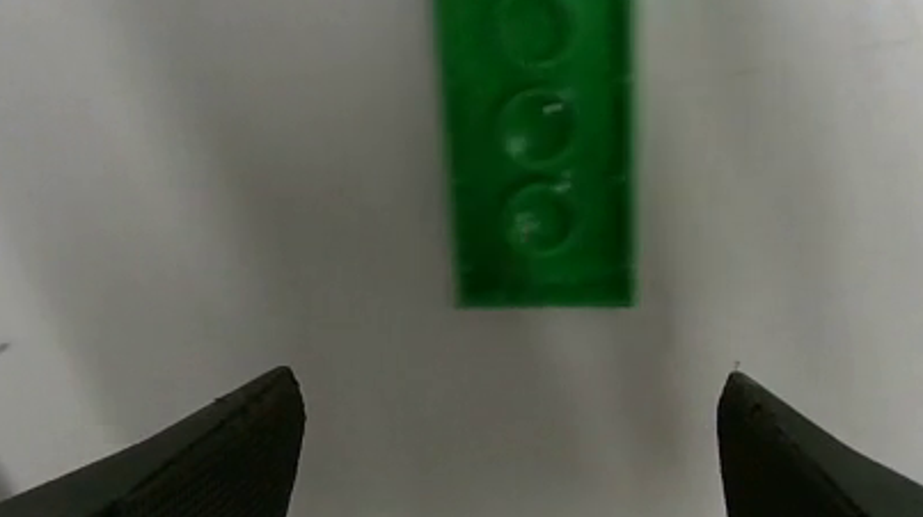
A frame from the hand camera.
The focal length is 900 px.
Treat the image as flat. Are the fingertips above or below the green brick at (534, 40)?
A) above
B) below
B
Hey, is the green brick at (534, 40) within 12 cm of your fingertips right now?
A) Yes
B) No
A
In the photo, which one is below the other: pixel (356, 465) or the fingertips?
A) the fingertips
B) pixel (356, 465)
B
